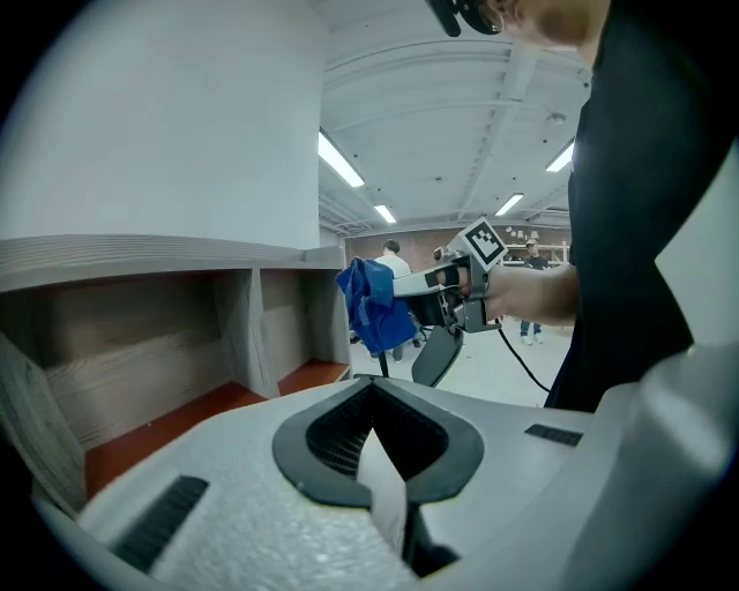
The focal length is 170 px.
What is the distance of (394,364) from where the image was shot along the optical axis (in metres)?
2.27

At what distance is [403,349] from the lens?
104.49 inches

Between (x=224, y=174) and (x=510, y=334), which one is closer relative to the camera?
(x=224, y=174)

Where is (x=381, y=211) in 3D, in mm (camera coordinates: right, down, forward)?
(272, -1809, 3688)

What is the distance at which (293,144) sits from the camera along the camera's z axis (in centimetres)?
42.2

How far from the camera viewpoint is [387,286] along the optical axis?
0.687ft

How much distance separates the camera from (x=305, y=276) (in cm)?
48.8

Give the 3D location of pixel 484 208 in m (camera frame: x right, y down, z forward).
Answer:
(2.932, -2.149, 3.719)

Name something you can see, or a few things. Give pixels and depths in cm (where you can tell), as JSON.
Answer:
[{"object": "shelf", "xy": [173, 335]}, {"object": "cloth", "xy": [373, 301], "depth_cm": 19.8}]

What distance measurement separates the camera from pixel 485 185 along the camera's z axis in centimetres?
276.6

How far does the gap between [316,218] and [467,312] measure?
54.3cm

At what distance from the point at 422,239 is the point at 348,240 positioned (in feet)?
6.95

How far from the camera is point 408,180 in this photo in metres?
2.83

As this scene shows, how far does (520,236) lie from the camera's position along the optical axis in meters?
3.85

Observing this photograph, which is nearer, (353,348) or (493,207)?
(353,348)

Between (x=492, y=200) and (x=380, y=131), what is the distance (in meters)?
3.28

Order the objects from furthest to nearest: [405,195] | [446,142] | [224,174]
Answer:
1. [405,195]
2. [446,142]
3. [224,174]

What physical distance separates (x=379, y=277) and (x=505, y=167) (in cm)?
359.6
